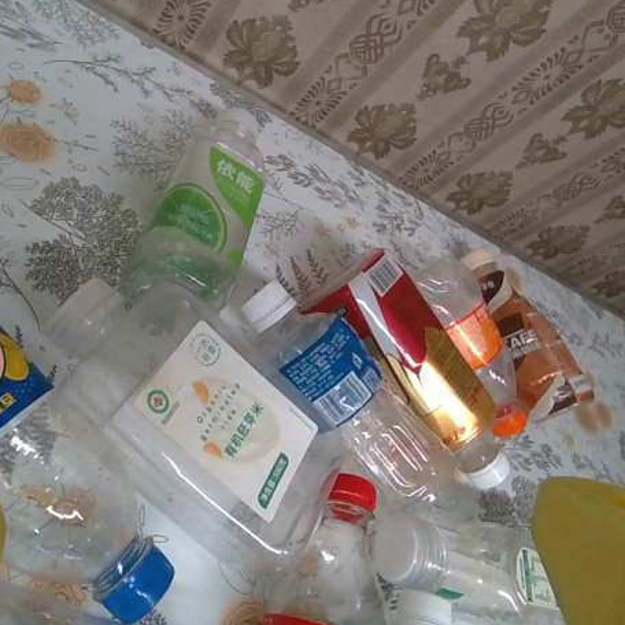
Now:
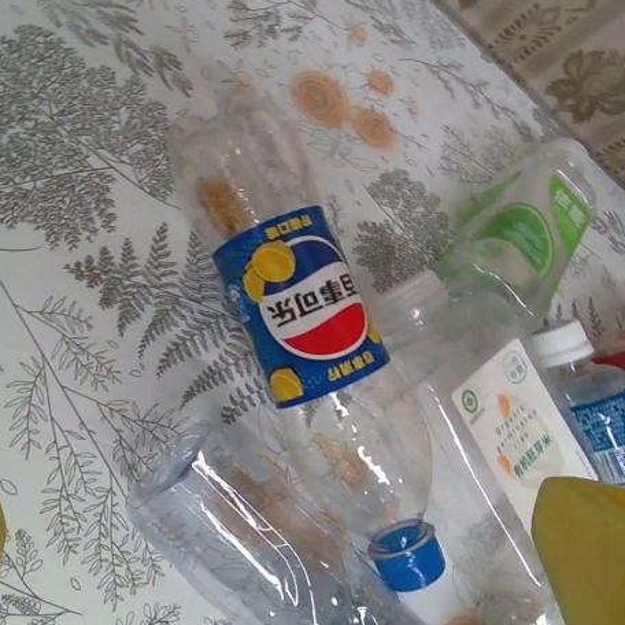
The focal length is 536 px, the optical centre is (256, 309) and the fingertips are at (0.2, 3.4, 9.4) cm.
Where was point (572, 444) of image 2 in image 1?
[284, 403]
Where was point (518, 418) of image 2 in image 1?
[221, 398]
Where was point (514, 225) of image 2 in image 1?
[177, 208]
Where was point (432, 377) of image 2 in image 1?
[112, 390]
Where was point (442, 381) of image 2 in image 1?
[123, 391]
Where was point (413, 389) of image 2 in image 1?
[90, 410]
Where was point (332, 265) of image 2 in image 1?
out of view
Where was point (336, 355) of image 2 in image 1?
out of view
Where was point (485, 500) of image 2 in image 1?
[199, 493]
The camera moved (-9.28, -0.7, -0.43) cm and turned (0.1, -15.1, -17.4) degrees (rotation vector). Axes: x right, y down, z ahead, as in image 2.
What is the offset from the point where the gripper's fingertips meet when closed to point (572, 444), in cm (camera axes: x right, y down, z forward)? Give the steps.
Match in image 1: (284, 403)
Lens distortion: small
Without the rotation = (284, 403) rotated by (-0.1, 15.1, 17.4) degrees = (397, 434)
Parallax in x = 397 − 572 = -175 px
Pixels from centre = 397 − 256 = 141 px
Depth = (focal length × move right − pixels from centre × move ahead) / parallax = (536 × (-9.28) − 141 × (-0.43)) / (-175) = (-4974.08 − (-60.63)) / (-175) = -4913.45 / (-175) = 28.1 cm
Right of the camera ≈ 16.7 cm
Down from the camera ≈ 7.2 cm
From the fingertips = (right, down, depth) − fingertips = (16.7, 7.2, 28.1) − (0.2, 3.4, 9.4) = (16.5, 3.8, 18.7) cm
Would closing now pinch that exact spot? no
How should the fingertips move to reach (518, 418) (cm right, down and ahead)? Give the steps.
Match in image 1: (221, 398)
Lens distortion: small
Without the rotation = (221, 398) rotated by (-0.1, 15.1, 17.4) degrees = (336, 407)
Parallax in x = 336 − 518 = -182 px
Pixels from centre = 336 − 256 = 80 px
Depth = (focal length × move right − pixels from centre × move ahead) / parallax = (536 × (-9.28) − 80 × (-0.43)) / (-182) = (-4974.08 − (-34.4)) / (-182) = -4939.68 / (-182) = 27.1 cm
Right of the camera ≈ 13.4 cm
Down from the camera ≈ 5.6 cm
From the fingertips = (right, down, depth) − fingertips = (13.4, 5.6, 27.1) − (0.2, 3.4, 9.4) = (13.2, 2.2, 17.7) cm
Would closing now pinch that exact spot? no
